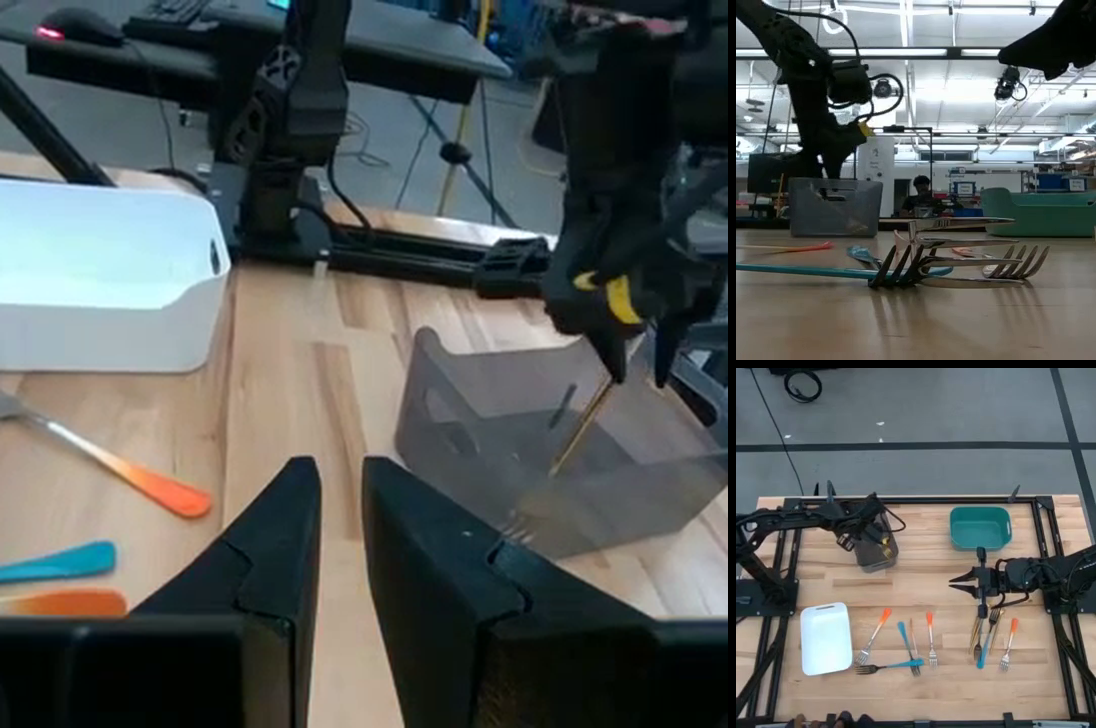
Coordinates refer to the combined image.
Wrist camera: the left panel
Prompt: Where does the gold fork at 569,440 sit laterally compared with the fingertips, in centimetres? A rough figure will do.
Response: right by 17

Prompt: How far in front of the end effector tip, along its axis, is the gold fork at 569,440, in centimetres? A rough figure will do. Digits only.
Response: 27

